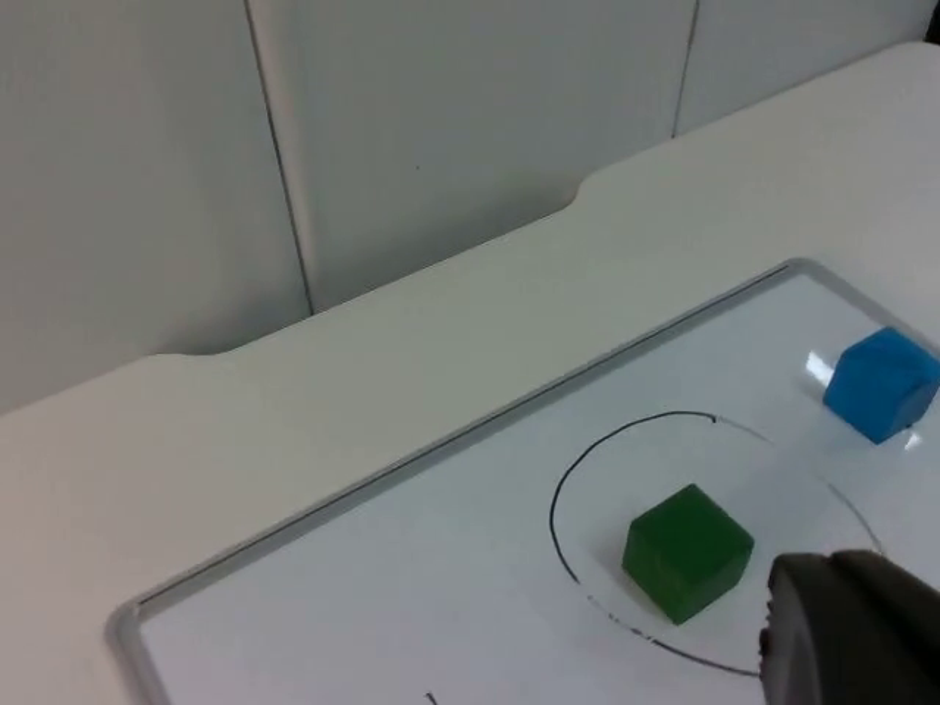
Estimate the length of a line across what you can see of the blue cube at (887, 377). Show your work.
Actual size: about 6.7 cm
Endpoints: (852, 425), (914, 342)
Size in the image = sqrt((914 - 852)^2 + (425 - 342)^2) = 104 px
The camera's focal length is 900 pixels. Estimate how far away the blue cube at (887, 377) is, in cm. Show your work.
Depth = focal length * actual size / size in the image = 900 * 6.7 / 104 = 58.0 cm
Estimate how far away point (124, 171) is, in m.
0.591
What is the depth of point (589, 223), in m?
0.802
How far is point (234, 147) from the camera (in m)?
0.627
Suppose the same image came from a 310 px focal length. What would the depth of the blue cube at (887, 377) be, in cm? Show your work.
Depth = focal length * actual size / size in the image = 310 * 6.7 / 104 = 20.0 cm
